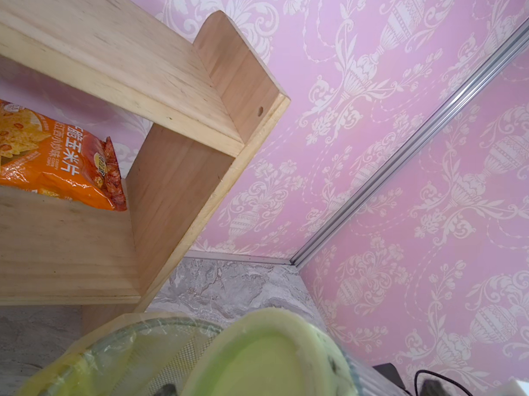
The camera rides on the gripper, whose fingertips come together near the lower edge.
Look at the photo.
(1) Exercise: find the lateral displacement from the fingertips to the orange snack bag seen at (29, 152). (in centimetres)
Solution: Left 28.9 centimetres.
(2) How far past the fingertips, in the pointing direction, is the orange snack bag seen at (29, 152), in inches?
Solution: About 9.8 inches.
